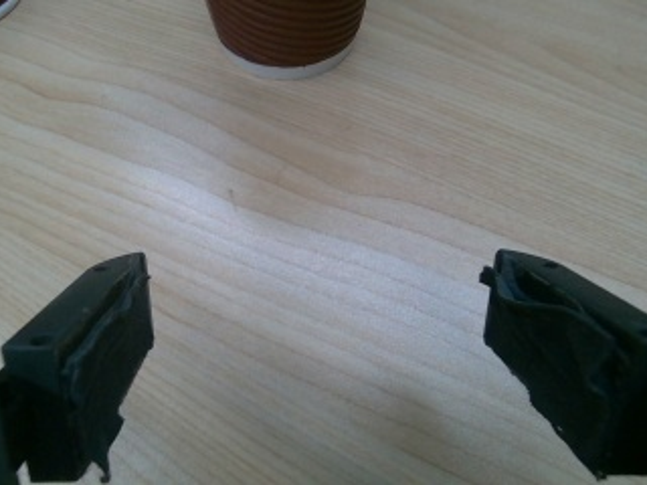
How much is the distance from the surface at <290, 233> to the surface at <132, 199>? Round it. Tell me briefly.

About 6 centimeters.

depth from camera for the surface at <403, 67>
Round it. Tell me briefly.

The camera is 19 centimeters from the surface at <403, 67>.

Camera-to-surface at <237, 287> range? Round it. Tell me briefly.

I'd estimate 13 centimeters.

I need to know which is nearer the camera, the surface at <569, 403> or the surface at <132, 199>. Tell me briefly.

The surface at <569, 403>, I think.

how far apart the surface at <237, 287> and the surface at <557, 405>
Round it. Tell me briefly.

Estimated: 9 centimeters.

